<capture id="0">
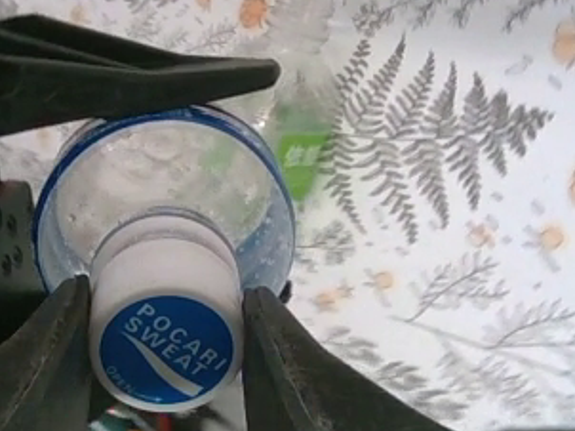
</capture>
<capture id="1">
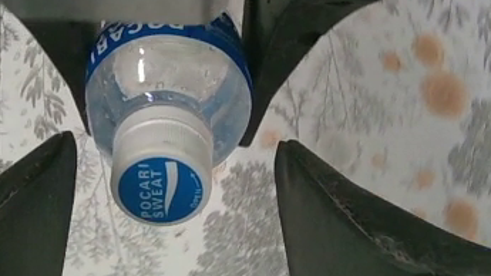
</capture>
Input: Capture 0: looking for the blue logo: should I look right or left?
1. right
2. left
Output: 2
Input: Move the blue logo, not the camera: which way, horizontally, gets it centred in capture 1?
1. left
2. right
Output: 2
